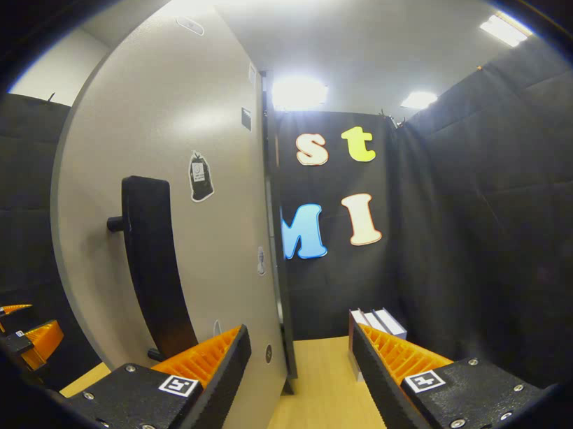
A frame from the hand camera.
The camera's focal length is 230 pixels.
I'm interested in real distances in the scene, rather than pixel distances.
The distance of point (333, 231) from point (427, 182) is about 57.6 cm.
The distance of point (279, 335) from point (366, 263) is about 74.1 cm.
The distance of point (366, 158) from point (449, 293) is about 94.3 cm.
